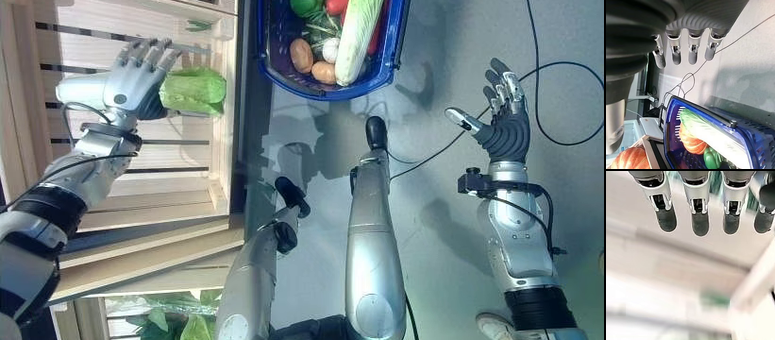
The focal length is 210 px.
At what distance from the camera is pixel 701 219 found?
16.9 centimetres

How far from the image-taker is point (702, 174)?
0.450 ft

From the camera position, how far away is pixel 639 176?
0.404 ft

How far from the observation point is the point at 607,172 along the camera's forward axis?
0.872ft
